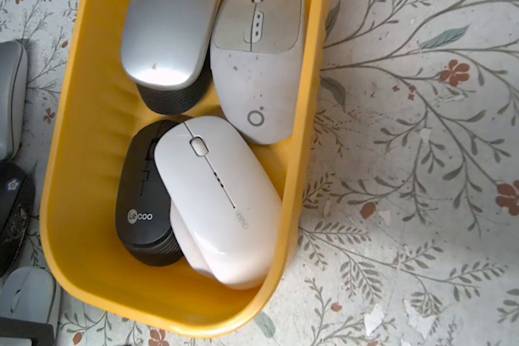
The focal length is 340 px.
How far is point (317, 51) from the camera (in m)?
0.18
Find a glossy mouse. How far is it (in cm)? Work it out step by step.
Location: (217, 201)
Edge pixels: (172, 225), (270, 180)
Size in the image = sqrt((270 - 172)^2 + (225 - 180)^2) = 108 px
Physical size: about 6.9 cm
Distance = focal length * physical size / size in the image = 340 * 6.9 / 108 = 21.7 cm
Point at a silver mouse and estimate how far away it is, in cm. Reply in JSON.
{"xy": [174, 17], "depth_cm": 21.6}
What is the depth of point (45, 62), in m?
0.33
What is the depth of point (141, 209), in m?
0.23
